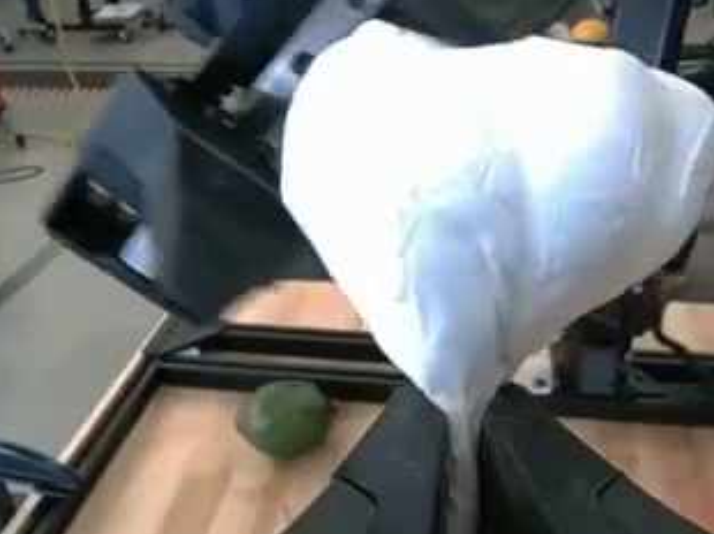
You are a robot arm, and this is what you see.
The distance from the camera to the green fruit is 54.7 centimeters.
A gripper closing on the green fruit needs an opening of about 6.0 centimeters.
